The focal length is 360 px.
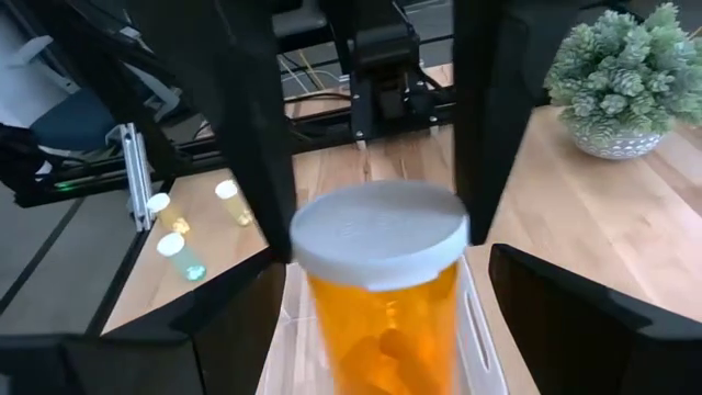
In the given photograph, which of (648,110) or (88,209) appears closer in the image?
(648,110)

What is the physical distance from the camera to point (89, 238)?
1780 millimetres

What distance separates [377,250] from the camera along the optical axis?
0.242 ft

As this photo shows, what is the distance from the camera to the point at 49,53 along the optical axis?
1738mm

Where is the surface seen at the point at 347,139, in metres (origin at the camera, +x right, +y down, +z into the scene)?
(-0.017, -0.084, 0.525)

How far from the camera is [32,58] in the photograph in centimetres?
163.5

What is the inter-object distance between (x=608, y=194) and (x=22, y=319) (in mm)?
2088

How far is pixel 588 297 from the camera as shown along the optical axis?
69mm

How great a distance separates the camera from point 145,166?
1.663ft

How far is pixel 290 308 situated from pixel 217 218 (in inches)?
7.32

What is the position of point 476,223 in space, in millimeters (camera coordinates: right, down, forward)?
(30, 7, 90)

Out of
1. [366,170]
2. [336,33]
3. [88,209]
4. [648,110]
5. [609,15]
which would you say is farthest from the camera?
[88,209]

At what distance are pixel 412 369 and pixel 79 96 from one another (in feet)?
7.310

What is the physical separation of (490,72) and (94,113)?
194.4 cm

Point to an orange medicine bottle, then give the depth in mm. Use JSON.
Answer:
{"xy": [377, 296], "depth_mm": 74}

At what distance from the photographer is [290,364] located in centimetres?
31.5

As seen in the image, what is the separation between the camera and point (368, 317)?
0.256 feet

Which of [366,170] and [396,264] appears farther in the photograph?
[366,170]
